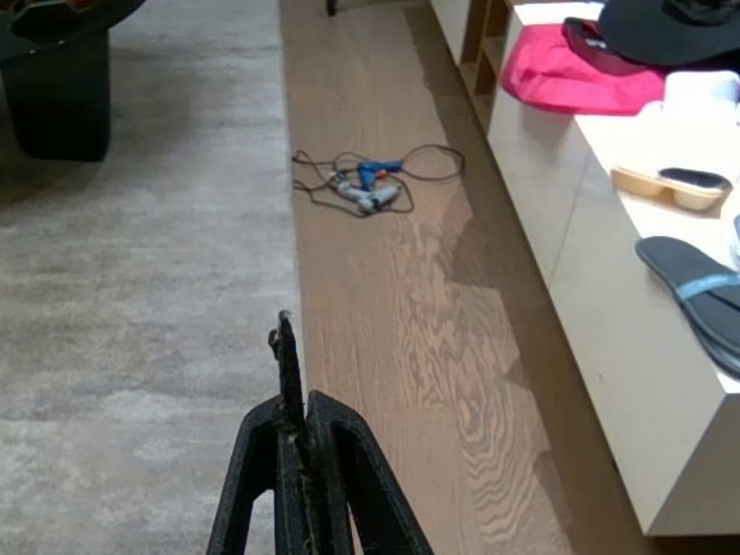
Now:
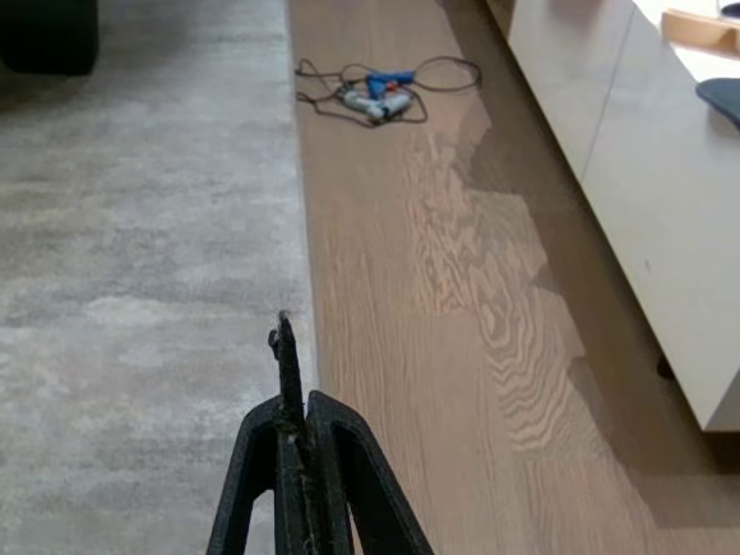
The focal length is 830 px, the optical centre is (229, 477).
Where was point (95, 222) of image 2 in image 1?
[110, 315]
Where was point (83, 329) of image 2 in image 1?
[102, 423]
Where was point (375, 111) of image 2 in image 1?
[366, 202]
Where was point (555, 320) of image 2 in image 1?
[524, 416]
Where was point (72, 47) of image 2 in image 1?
[84, 131]
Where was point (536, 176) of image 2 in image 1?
[511, 269]
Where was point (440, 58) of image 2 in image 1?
[427, 145]
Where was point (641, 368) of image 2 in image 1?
[598, 462]
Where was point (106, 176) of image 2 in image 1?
[119, 268]
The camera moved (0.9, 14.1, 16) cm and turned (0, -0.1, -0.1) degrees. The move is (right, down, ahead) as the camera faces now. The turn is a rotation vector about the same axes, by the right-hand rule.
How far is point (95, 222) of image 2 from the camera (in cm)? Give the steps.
Match in image 1: (110, 315)
Lens distortion: small
Without the rotation = (110, 315) rotated by (0, 0.1, 0.1) degrees = (112, 315)
Shift in y = 315 - 222 = 93 px
Pixels from centre = 315 - 477 = -162 px
Depth = (focal length * move down - pixels from centre * move ahead) / shift = (830 * 14.1 - (-162) * 16) / 93 = (11703 - (-2592)) / 93 = 14295 / 93 = 153.7 cm
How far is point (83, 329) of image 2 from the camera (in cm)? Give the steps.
Match in image 1: (102, 423)
Lens distortion: small
Without the rotation = (102, 423) rotated by (0, 0.1, 0.1) degrees = (104, 423)
Shift in y = 423 - 329 = 94 px
Pixels from centre = 423 - 477 = -54 px
Depth = (focal length * move down - pixels from centre * move ahead) / shift = (830 * 14.1 - (-54) * 16) / 94 = (11703 - (-864)) / 94 = 12567 / 94 = 133.7 cm
